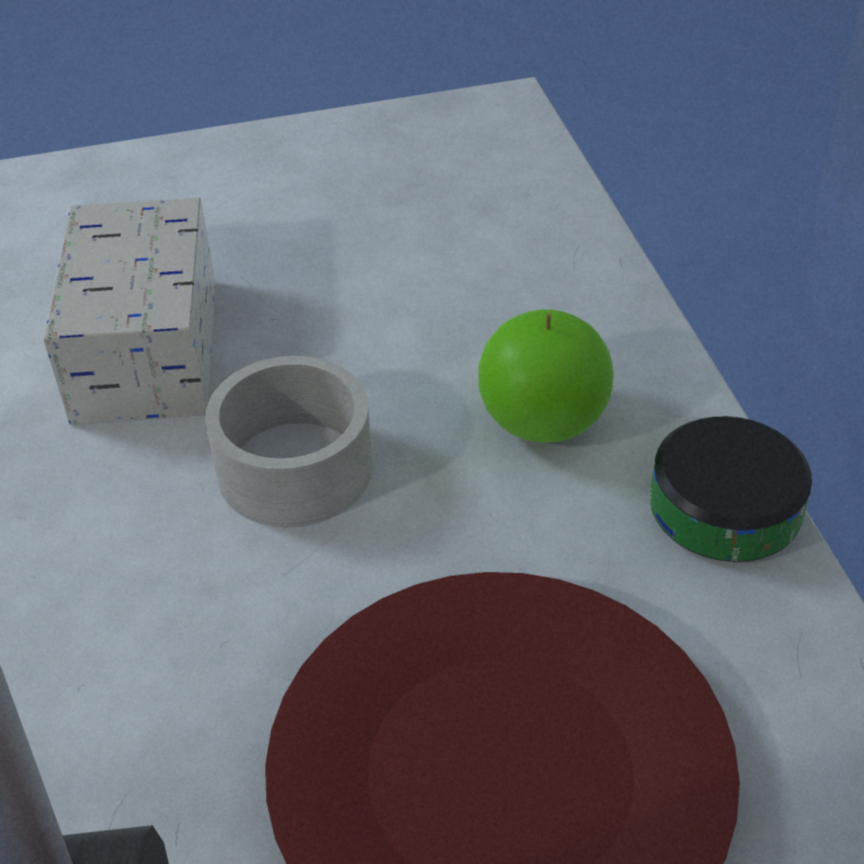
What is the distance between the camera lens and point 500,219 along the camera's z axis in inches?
36.74

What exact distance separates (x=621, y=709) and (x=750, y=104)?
2.320 metres

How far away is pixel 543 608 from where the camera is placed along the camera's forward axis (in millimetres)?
670

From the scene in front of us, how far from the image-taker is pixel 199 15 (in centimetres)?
306.0

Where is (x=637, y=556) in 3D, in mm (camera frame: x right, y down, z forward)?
(112, 68, 710)

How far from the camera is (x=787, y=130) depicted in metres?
2.653

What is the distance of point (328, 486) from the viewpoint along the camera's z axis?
2.351 feet

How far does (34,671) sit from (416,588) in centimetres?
19.9

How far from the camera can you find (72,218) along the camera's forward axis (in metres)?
0.826

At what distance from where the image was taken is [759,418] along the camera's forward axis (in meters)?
2.063

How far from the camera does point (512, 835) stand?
590 mm

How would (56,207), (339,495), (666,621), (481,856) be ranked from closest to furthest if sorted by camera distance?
1. (481,856)
2. (666,621)
3. (339,495)
4. (56,207)

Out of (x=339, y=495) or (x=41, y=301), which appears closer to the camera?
(x=339, y=495)

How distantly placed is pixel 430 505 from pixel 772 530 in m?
0.189

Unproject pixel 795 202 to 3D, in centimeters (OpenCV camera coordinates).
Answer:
(69.2, -43.7, 247.5)

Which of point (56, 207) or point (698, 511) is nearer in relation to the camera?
point (698, 511)

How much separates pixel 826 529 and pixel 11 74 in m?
2.209
